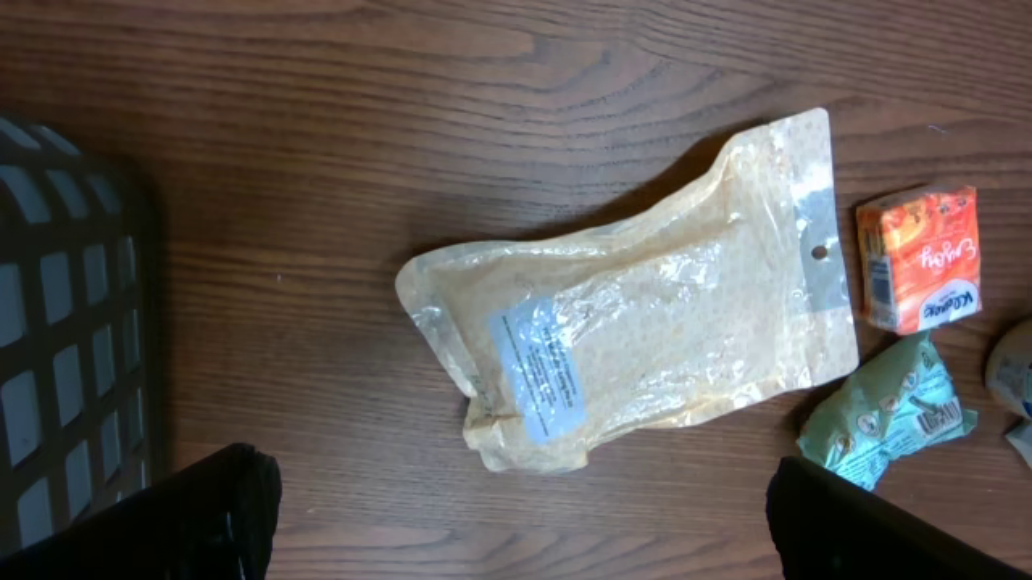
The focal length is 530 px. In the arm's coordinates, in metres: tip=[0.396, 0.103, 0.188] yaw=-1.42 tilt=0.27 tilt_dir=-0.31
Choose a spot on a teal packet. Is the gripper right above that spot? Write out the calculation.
Teal packet: at (894, 413)
Where the gripper would land: (474, 289)
Offset right in the image ≈ 0.236 m
Offset up in the image ≈ -0.075 m
Image right, in the arm's axes = (cos(yaw), sin(yaw)) = (cos(-1.42), sin(-1.42)) = (0.150, -0.989)
Image up, in the arm's axes = (-sin(yaw), cos(yaw)) = (0.989, 0.150)
Move = offset right × image right + offset up × image up = 0.236 × (0.150, -0.989) + (-0.075) × (0.989, 0.150) = (-0.039, -0.245) m
Goal = tip + move = (0.396, 0.103) + (-0.039, -0.245) = (0.357, -0.142) m
Length of the move = √((-0.039)² + (-0.245)²) = 0.248 m
Lined up (within 0.02 m)? 0.248 ≥ 0.02, so no
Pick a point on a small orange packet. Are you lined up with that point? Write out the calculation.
Small orange packet: at (919, 224)
Where the gripper would land: (474, 289)
Offset right in the image ≈ 0.237 m
Offset up in the image ≈ 0.032 m
Image right, in the arm's axes = (cos(yaw), sin(yaw)) = (cos(-1.42), sin(-1.42)) = (0.150, -0.989)
Image up, in the arm's axes = (-sin(yaw), cos(yaw)) = (0.989, 0.150)
Move = offset right × image right + offset up × image up = 0.237 × (0.150, -0.989) + 0.032 × (0.989, 0.150) = (0.067, -0.230) m
Goal = tip + move = (0.396, 0.103) + (0.067, -0.230) = (0.463, -0.127) m
Length of the move = √(0.067² + (-0.230)²) = 0.240 m
Lined up (within 0.02 m)? 0.240 ≥ 0.02, so no
